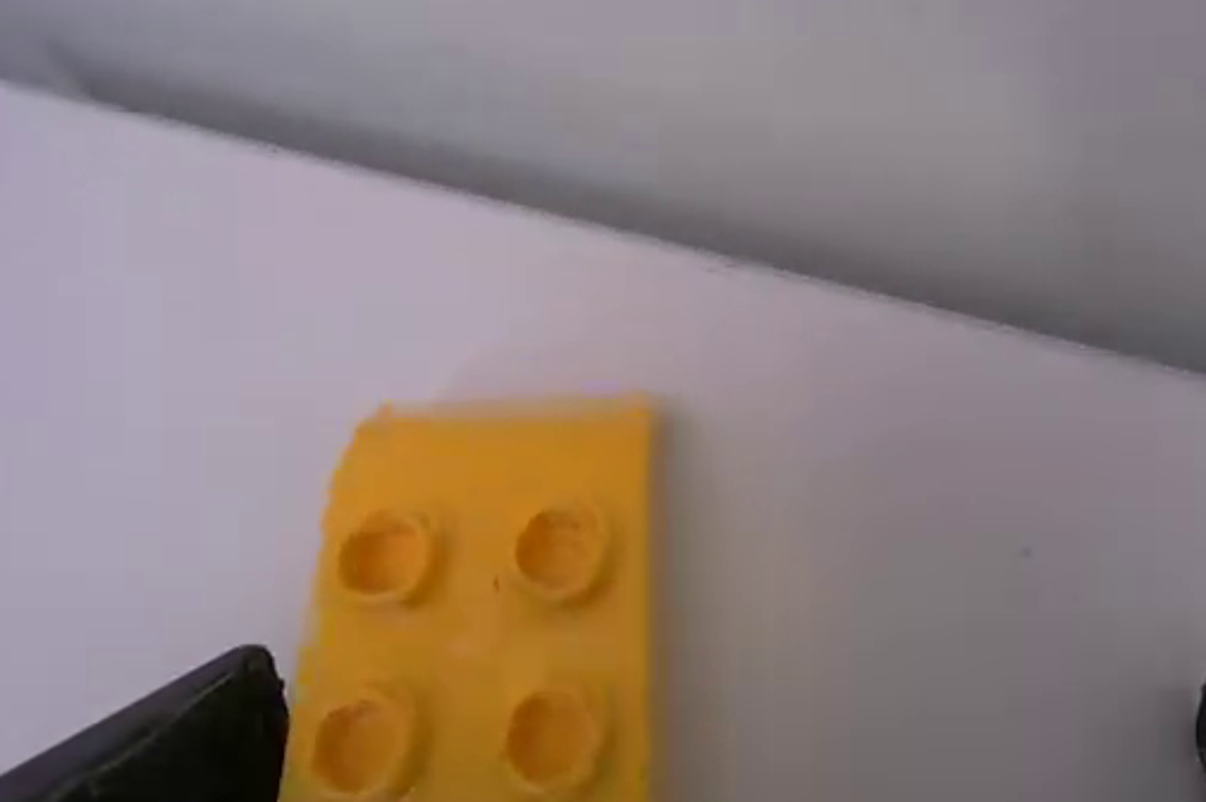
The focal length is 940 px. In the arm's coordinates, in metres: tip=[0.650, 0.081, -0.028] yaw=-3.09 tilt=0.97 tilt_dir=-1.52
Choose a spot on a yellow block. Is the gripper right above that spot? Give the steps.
Yellow block: pixel (478, 655)
Where the gripper would land: (746, 708)
Error right in the picture ≈ -0.024 m
Error up in the picture ≈ 0.002 m
Picture right, in the arm's axes = (cos(yaw), sin(yaw)) = (cos(-3.09), sin(-3.09)) = (-0.999, -0.052)
Picture up, in the arm's axes = (-sin(yaw), cos(yaw)) = (0.052, -0.999)
Move = error right * picture right + error up * picture up = -0.024 * (-0.999, -0.052) + 0.002 * (0.052, -0.999) = (0.024, -0.001) m
New position = tip + move = (0.650, 0.081) + (0.024, -0.001) = (0.674, 0.080) m
Length of the move = sqrt(0.024^2 + (-0.001)^2) = 0.024 m
Lined up (within 0.02 m)? 0.024 >= 0.02, so no
